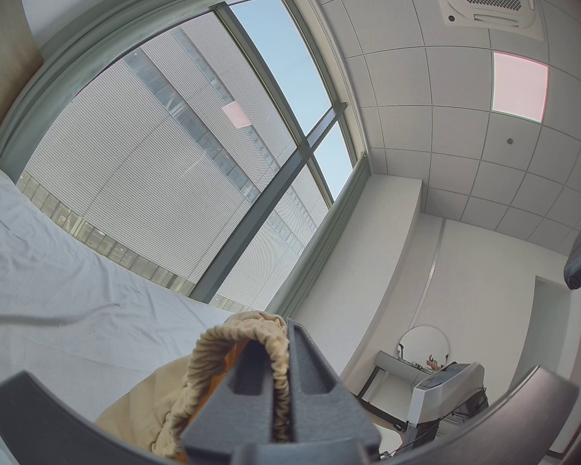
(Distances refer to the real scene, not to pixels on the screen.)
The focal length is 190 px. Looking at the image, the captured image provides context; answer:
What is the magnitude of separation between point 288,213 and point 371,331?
1659 mm

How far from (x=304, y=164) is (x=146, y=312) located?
5.307 feet

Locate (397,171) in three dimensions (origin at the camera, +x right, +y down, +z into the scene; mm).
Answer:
(1545, -854, 2409)

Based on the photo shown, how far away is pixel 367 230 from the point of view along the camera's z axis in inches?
89.49

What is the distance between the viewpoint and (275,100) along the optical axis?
1372 mm

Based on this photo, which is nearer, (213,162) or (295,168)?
(213,162)

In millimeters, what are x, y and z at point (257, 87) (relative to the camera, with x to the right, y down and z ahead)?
(-251, -1172, 1246)

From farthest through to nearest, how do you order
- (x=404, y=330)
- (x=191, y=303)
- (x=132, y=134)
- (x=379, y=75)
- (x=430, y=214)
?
(x=430, y=214)
(x=404, y=330)
(x=379, y=75)
(x=191, y=303)
(x=132, y=134)

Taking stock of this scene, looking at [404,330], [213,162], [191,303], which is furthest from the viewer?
[404,330]

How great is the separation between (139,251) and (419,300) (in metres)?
3.083

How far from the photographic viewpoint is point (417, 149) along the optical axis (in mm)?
1915

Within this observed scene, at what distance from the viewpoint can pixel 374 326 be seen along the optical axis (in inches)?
80.00

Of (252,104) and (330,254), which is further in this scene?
(330,254)

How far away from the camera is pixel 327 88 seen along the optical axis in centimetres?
182.9

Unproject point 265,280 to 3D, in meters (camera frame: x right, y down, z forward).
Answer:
(-0.240, 0.473, 1.794)

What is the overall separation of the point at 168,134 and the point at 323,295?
206.6 centimetres

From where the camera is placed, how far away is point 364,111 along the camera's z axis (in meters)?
1.909

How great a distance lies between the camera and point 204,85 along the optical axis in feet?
3.114

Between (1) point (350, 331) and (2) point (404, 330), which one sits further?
(2) point (404, 330)

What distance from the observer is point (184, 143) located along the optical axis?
3.249 ft

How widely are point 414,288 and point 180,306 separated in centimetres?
275.1

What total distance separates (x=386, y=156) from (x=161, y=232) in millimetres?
2703

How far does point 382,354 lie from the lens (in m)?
1.775
